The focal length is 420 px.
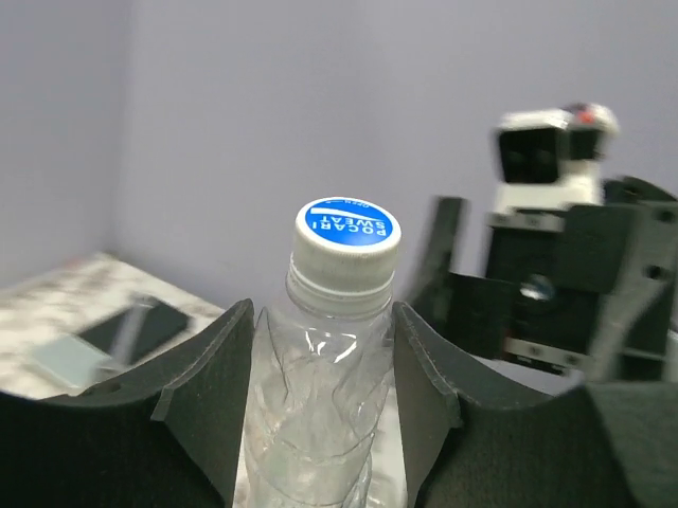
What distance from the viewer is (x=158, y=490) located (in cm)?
7.1

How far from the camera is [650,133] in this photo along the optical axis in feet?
1.84

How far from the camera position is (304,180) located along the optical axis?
738mm

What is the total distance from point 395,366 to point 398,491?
1.789 feet

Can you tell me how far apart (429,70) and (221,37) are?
353 mm

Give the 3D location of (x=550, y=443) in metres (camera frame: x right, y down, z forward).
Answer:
(0.022, 0.019, 0.043)

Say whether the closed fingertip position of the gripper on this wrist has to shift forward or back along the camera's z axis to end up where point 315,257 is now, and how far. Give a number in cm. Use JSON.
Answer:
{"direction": "back", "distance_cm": 3.0}

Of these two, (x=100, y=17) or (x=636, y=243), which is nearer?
(x=636, y=243)

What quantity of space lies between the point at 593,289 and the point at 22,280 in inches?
33.71

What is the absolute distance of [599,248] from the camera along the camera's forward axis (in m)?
0.22

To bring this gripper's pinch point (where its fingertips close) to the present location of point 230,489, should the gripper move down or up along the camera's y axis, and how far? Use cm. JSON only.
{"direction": "down", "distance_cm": 4.4}

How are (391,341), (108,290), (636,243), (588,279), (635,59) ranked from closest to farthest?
(391,341), (636,243), (588,279), (635,59), (108,290)

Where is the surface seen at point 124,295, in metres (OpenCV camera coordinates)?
(-0.410, 0.069, 0.776)

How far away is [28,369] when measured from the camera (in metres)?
0.57

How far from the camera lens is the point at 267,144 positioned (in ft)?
2.41

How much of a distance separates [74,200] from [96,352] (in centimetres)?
31.5

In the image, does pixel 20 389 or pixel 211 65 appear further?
pixel 211 65

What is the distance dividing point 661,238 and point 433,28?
50.6cm

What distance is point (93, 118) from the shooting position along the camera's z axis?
71.9cm

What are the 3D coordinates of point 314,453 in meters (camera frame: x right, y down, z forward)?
(-0.010, 0.068, 0.144)

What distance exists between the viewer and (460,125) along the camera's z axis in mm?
628

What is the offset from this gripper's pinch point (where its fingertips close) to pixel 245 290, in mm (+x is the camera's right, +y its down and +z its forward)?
(-194, 46, 709)

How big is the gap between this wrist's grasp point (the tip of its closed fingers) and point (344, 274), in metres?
0.03

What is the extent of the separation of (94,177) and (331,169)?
1.484 feet

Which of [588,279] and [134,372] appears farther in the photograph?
[588,279]

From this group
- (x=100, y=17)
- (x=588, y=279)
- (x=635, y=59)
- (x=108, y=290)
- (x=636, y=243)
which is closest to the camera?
(x=636, y=243)

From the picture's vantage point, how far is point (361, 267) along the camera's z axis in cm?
11.9
